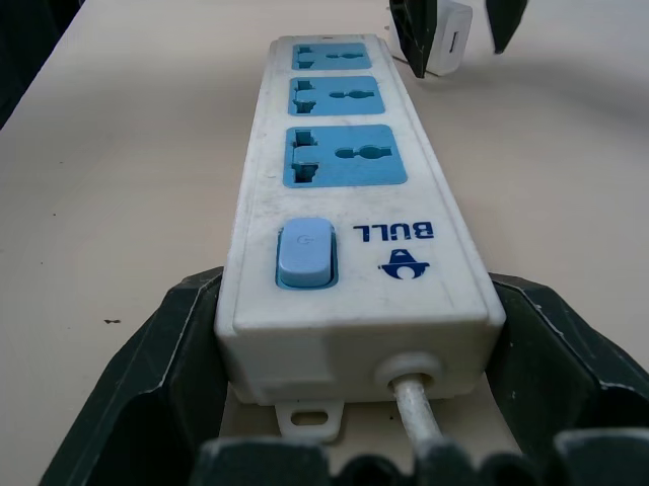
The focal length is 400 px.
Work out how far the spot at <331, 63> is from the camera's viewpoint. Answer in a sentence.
The spot at <331, 63> appears at a camera distance of 6.2 inches.
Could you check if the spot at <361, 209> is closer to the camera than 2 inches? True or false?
false
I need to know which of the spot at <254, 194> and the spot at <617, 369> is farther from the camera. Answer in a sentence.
Of the pair the spot at <254, 194> and the spot at <617, 369>, the one farther out is the spot at <254, 194>.
